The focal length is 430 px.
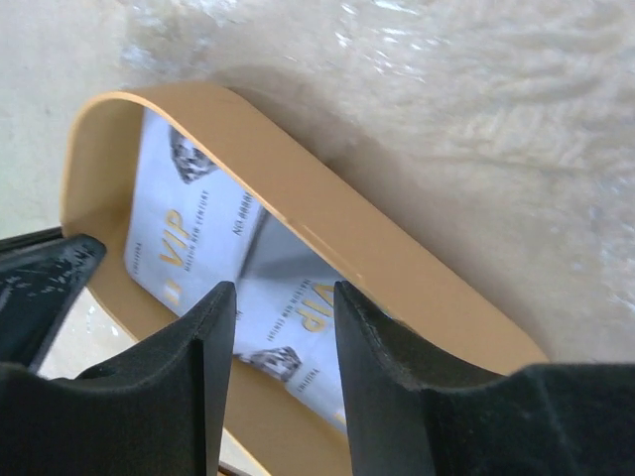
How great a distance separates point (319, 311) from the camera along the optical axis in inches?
6.07

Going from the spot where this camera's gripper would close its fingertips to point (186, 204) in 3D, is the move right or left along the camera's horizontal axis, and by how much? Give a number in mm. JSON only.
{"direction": "left", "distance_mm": 35}

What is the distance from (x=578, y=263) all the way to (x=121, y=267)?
169mm

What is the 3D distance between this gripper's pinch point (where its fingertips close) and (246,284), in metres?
0.017

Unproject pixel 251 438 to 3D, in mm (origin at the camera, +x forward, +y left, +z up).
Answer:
(163, 26, -78)

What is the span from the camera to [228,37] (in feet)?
0.488

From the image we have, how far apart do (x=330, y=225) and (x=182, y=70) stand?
0.303ft

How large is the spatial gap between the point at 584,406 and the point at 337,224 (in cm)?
9.4

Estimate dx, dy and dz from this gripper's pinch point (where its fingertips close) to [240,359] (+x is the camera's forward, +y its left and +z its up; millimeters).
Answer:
(29, 21, -33)

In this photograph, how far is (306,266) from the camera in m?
0.147

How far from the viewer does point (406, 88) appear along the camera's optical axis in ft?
0.421

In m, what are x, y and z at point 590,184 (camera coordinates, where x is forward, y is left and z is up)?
(0.116, -0.071, 0.014)

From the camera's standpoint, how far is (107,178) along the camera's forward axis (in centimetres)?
16.4

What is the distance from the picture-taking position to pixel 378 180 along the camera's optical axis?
0.471ft

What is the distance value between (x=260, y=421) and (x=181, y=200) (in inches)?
3.61

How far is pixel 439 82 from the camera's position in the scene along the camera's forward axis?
0.406ft

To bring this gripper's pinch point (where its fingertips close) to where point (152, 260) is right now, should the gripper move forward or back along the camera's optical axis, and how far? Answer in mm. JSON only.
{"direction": "forward", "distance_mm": 22}

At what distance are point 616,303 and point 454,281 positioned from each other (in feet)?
0.141

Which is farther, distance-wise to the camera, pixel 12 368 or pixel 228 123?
pixel 228 123

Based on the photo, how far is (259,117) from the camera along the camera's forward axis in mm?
143

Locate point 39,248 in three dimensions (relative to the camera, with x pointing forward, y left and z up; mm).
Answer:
(157, 107, -4)

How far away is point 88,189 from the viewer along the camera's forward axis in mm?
162

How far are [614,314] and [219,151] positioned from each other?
0.121 meters

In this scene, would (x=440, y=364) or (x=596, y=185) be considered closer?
(x=440, y=364)

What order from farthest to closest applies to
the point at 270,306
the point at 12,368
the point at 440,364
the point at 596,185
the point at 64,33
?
1. the point at 64,33
2. the point at 270,306
3. the point at 596,185
4. the point at 440,364
5. the point at 12,368

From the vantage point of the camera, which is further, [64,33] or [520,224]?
[64,33]

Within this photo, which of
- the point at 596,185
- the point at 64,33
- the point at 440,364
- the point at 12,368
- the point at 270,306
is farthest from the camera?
the point at 64,33
